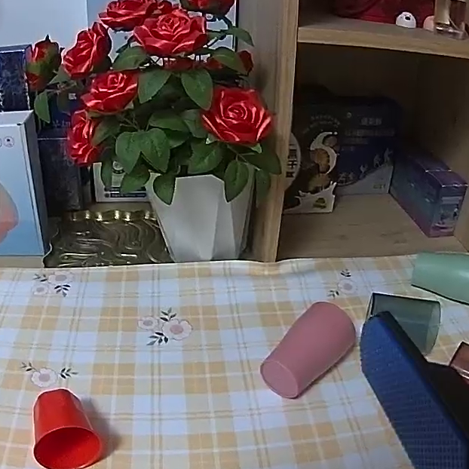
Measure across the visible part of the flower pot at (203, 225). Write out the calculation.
True size ≈ 13.2 cm
Opposite edges: (158, 220), (248, 215)
Apparent size = sqrt((248 - 158)^2 + (220 - 215)^2) = 90 px
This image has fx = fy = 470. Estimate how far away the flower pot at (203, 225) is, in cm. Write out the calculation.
Depth = focal length * true size / apparent size = 470 * 13.2 / 90 = 68.9 cm
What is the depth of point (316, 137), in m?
0.82
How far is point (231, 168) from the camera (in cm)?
55.4
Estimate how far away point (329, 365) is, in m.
0.48
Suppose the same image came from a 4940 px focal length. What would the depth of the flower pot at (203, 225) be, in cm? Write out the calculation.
Depth = focal length * true size / apparent size = 4940 * 13.2 / 90 = 724.5 cm
